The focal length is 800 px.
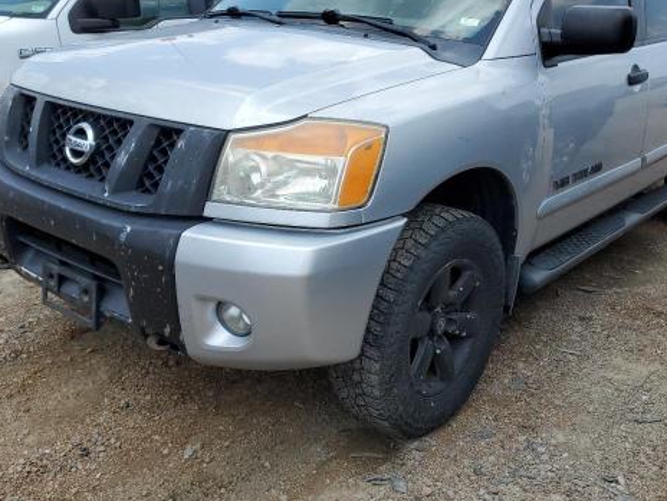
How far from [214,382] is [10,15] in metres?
2.78

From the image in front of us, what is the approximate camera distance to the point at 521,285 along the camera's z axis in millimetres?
3290

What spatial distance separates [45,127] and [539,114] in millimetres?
1753

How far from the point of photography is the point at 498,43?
9.30 ft

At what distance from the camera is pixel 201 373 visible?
3245 millimetres

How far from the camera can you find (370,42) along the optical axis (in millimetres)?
2890

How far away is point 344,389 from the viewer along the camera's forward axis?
8.42ft

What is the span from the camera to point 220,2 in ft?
12.6

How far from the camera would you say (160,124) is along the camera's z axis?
2333mm

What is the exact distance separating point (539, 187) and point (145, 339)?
1.57 m

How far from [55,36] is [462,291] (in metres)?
3.09

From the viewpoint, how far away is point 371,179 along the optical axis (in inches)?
89.1

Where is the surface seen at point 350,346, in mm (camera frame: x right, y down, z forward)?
(49, 278, 2351)

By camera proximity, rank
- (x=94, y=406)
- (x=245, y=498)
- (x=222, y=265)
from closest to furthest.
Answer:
1. (x=222, y=265)
2. (x=245, y=498)
3. (x=94, y=406)

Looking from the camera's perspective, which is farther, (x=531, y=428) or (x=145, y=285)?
(x=531, y=428)

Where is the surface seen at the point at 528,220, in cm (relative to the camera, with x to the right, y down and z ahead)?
(75, -11, 307)

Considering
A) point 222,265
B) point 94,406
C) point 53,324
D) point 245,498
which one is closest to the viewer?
point 222,265

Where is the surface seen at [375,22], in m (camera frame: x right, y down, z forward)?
(0.16, -0.88, 3.07)

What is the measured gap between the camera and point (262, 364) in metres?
2.34

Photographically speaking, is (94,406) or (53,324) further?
(53,324)

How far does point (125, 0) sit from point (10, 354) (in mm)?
2093

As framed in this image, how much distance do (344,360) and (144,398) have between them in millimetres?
1061

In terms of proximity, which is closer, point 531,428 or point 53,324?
point 531,428
